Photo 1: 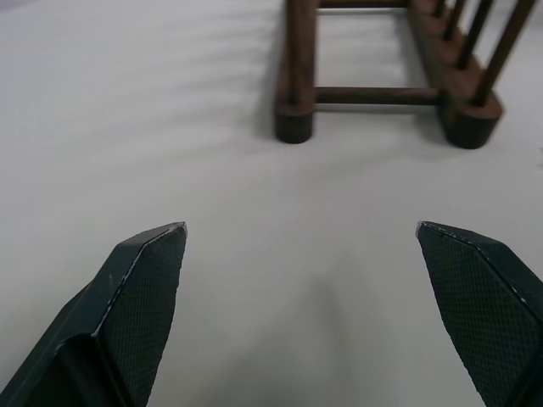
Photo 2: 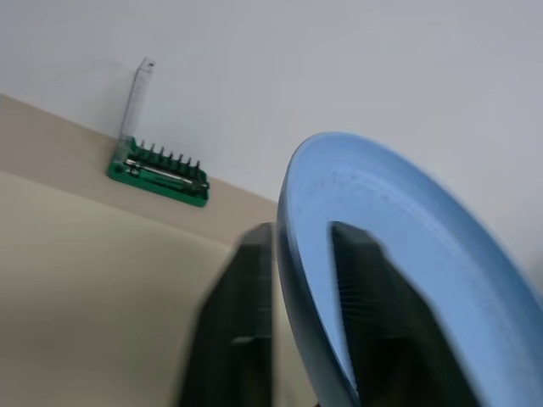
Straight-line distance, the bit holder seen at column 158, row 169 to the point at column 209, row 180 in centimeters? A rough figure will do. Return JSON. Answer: {"value_cm": 12}
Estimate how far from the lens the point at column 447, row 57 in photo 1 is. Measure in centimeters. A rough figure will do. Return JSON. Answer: {"value_cm": 20}
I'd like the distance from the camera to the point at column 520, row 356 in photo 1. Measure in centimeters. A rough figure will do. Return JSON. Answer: {"value_cm": 6}
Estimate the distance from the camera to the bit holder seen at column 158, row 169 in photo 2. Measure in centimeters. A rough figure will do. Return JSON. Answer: {"value_cm": 52}
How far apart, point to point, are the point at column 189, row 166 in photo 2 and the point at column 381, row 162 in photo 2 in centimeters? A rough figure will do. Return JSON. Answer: {"value_cm": 43}
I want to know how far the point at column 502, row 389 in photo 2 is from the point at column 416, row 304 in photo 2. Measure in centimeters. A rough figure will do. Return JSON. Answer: {"value_cm": 15}
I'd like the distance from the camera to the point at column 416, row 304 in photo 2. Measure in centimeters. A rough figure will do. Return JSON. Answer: {"value_cm": 7}
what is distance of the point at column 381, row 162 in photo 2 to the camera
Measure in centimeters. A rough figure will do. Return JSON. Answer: {"value_cm": 21}
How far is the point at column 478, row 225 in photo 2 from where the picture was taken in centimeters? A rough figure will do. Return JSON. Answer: {"value_cm": 22}
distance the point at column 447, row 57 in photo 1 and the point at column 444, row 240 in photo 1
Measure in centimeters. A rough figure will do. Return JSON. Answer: {"value_cm": 16}
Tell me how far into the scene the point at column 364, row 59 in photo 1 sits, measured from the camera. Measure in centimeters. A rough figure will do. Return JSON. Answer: {"value_cm": 24}
